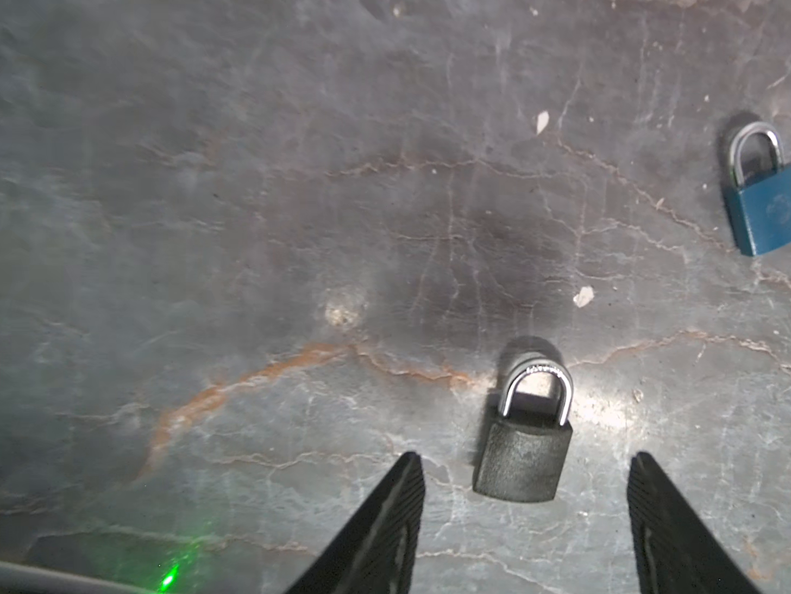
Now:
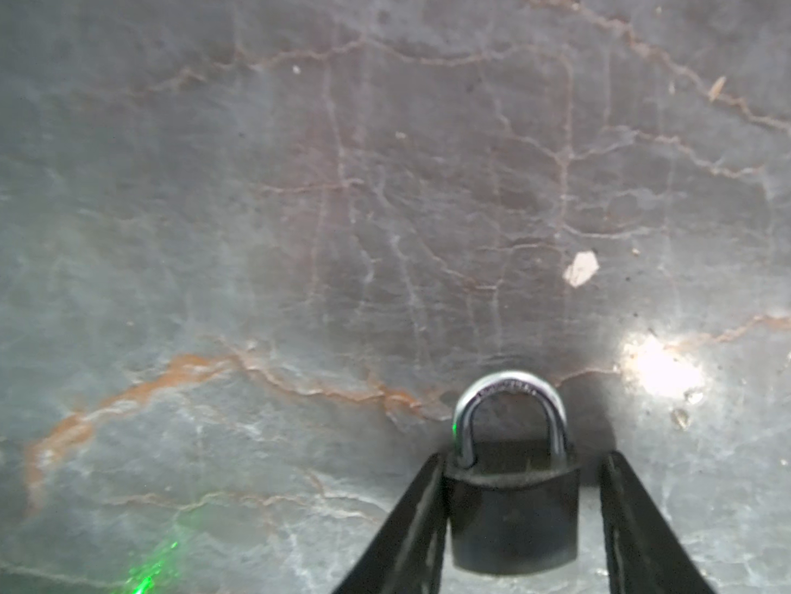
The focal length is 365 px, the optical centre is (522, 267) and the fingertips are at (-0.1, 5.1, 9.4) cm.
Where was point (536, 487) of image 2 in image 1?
[547, 437]
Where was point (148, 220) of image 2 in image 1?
[316, 249]
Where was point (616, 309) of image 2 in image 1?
[602, 323]
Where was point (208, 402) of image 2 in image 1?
[323, 379]
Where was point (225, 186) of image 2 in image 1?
[374, 232]
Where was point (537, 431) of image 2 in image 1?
[549, 403]
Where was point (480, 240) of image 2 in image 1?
[527, 276]
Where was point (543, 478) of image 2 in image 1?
[552, 433]
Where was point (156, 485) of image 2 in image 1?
[263, 446]
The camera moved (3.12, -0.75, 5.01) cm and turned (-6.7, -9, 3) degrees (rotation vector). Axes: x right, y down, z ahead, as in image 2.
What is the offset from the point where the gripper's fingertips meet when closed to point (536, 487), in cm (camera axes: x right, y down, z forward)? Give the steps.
Same point in image 1: (547, 437)
Lens distortion: small
With the camera's turn undone = (547, 437) rotated by (6.7, 9, -3) degrees = (611, 388)
Shift in y = 388 - 487 = -99 px
Pixels from centre = 388 - 267 = 121 px
Depth = (focal length * move down - pixels from centre * move ahead) / shift = (365 * (-0.75) - 121 * 5.01) / (-99) = (-273.75 - 606.21) / (-99) = -879.96 / (-99) = 8.9 cm
Right of the camera ≈ 0.3 cm
Down from the camera ≈ 5.0 cm
From the fingertips = (right, down, depth) - fingertips = (0.3, 5.0, 8.9) - (-0.1, 5.1, 9.4) = (0.4, -0.1, -0.5) cm
Between the fingers? yes
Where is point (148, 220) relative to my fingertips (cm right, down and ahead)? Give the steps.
Same point in image 1: (316, 249)
Lens distortion: small
With the camera's turn undone = (316, 249) rotated by (6.7, 9, -3) degrees = (383, 217)
Shift in x = 383 - 148 = 235 px
Pixels from centre = 383 - 522 = -139 px
Depth = (focal length * move right - pixels from centre * move ahead) / shift = (365 * 3.12 - (-139) * 5.01) / 235 = (1138.8 - (-696.39)) / 235 = 1835.19 / 235 = 7.8 cm
Right of the camera = (x - centre x) * depth / focal length = (148 - 522) * 7.8 / 365 = -8.0 cm
Down from the camera = (y - centre y) * depth / focal length = (220 - 267) * 7.8 / 365 = -1.0 cm
From the fingertips = (right, down, depth) - fingertips = (-8.0, -1.0, 7.8) - (-0.1, 5.1, 9.4) = (-7.9, -6.1, -1.6) cm
Between the fingers? no
